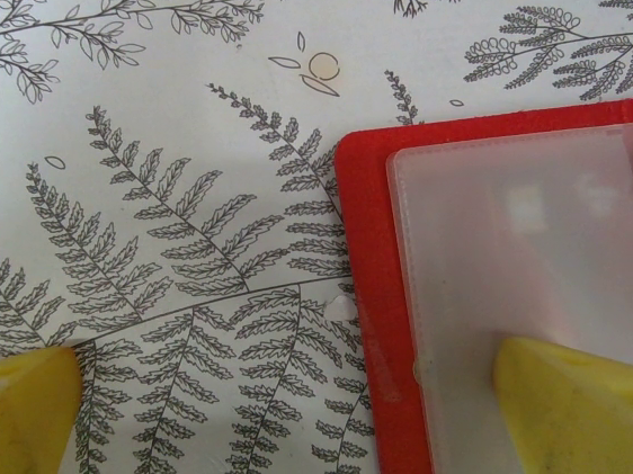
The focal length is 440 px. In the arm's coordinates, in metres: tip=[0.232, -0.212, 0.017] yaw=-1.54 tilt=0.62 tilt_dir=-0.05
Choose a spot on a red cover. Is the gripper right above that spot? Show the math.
Red cover: at (362, 153)
Spot straight below the gripper: (284, 361)
Offset right in the picture ≈ 0.017 m
Offset up in the picture ≈ 0.046 m
Picture right, in the arm's axes = (cos(yaw), sin(yaw)) = (cos(-1.54), sin(-1.54)) = (0.031, -1.000)
Picture up, in the arm's axes = (-sin(yaw), cos(yaw)) = (1.000, 0.031)
Move = offset right * picture right + offset up * picture up = 0.017 * (0.031, -1.000) + 0.046 * (1.000, 0.031) = (0.047, -0.016) m
New position = tip + move = (0.232, -0.212) + (0.047, -0.016) = (0.279, -0.228) m
Distance to move = sqrt(0.047^2 + (-0.016)^2) = 0.050 m
Lined up (within 0.02 m)? 0.050 >= 0.02, so no
